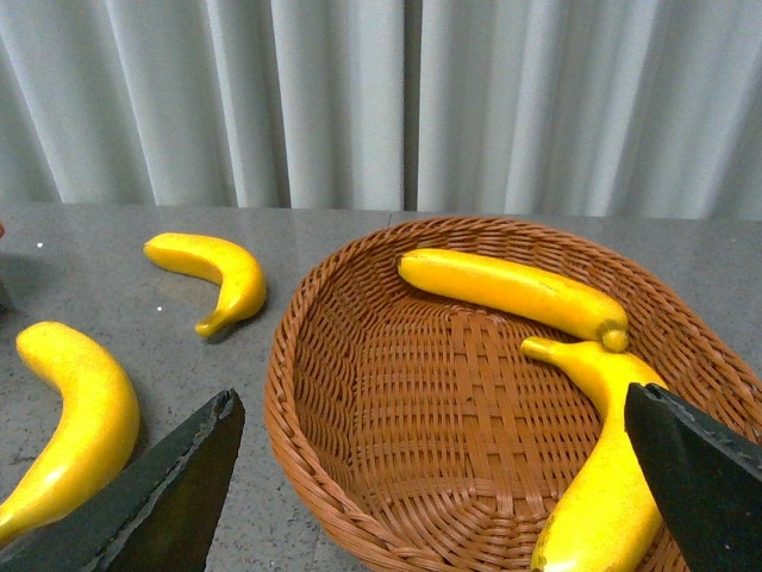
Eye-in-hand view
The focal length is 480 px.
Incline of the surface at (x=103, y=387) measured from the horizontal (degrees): 17 degrees
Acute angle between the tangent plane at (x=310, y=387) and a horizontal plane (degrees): 64 degrees
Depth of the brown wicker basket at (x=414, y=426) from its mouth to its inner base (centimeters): 6.1 centimetres
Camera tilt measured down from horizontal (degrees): 30 degrees
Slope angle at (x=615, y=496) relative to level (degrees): 12 degrees
